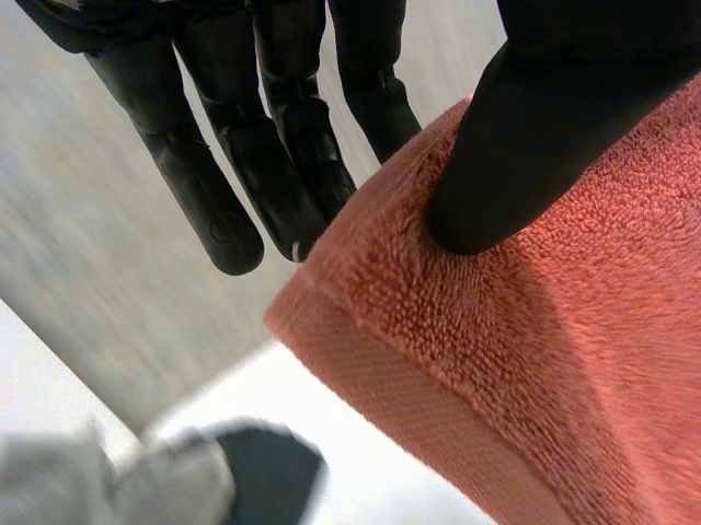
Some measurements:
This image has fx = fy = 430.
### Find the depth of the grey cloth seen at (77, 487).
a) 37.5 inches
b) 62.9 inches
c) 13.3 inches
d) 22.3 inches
c) 13.3 inches

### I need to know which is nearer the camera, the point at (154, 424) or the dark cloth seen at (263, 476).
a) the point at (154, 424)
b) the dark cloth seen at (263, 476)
b) the dark cloth seen at (263, 476)

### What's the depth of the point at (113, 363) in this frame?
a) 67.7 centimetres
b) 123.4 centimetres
a) 67.7 centimetres

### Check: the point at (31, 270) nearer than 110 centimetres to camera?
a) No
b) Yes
b) Yes

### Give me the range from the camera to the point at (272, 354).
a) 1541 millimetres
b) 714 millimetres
b) 714 millimetres

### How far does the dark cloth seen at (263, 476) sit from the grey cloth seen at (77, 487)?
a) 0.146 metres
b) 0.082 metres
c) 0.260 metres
a) 0.146 metres

